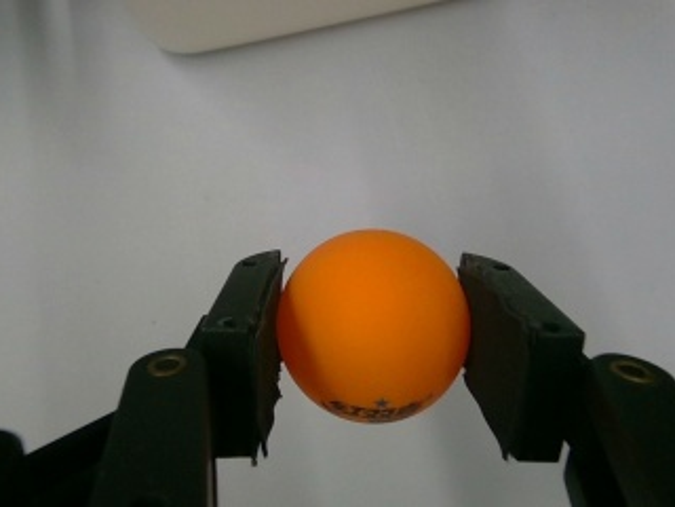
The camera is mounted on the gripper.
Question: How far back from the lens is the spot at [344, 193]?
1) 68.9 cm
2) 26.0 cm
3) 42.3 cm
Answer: 2

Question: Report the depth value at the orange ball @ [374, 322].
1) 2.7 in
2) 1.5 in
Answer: 1

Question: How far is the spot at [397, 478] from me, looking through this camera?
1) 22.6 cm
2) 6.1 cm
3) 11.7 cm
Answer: 1

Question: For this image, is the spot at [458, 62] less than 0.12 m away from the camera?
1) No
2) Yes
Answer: 1

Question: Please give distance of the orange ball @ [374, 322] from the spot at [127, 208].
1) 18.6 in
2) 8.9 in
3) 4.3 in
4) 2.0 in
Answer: 2

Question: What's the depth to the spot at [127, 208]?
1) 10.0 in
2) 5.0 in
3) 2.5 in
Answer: 1

